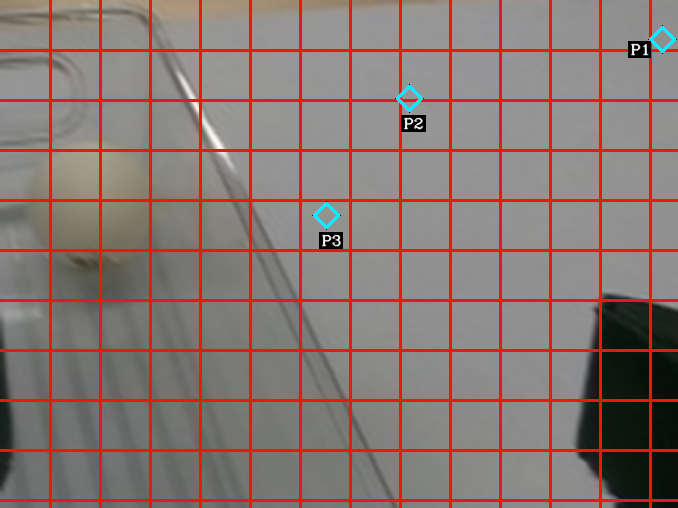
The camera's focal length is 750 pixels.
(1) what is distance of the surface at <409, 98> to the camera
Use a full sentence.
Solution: The camera sees the surface at <409, 98> at a depth of 34.7 cm.
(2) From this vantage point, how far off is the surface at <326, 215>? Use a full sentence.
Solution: The camera is separated from the surface at <326, 215> by 28.1 cm.
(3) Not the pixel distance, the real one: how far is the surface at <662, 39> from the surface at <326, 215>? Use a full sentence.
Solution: distance from the surface at <662, 39> to the surface at <326, 215> is roughly 25.4 cm
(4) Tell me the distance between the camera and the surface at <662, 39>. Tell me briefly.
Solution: The surface at <662, 39> sits 43.7 cm from the camera.
